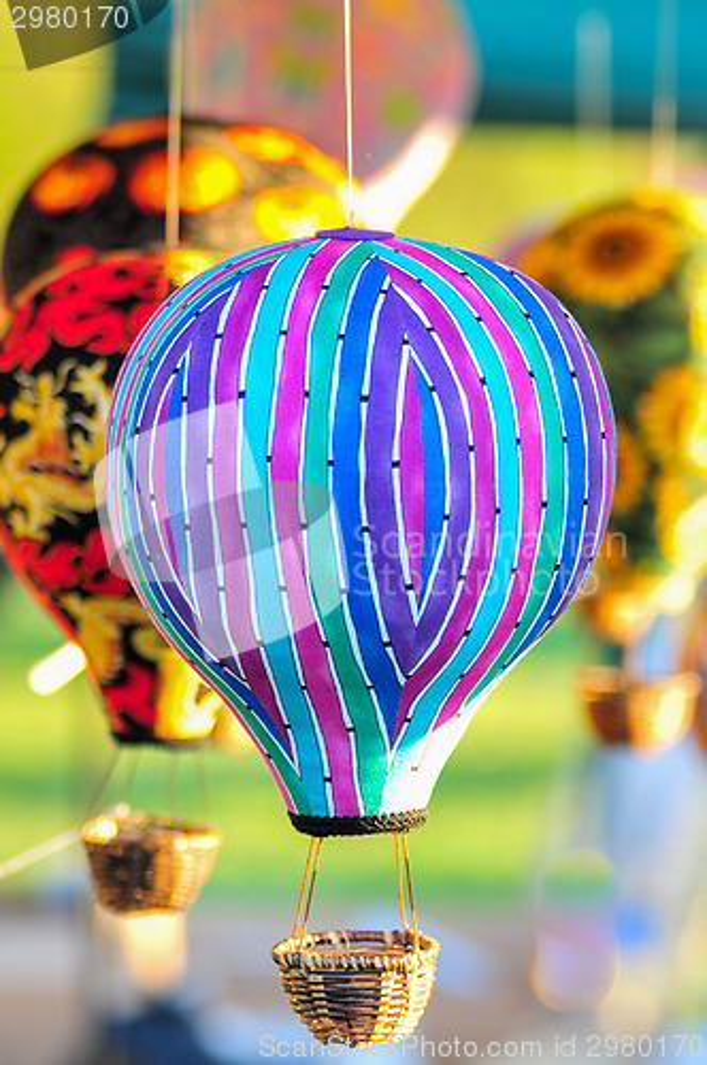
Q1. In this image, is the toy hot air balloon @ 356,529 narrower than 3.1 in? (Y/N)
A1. N

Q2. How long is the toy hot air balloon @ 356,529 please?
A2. ~12.3 in

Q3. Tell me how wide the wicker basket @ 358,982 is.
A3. ~2.4 in

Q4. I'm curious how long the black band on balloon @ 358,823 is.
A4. ~2.2 in

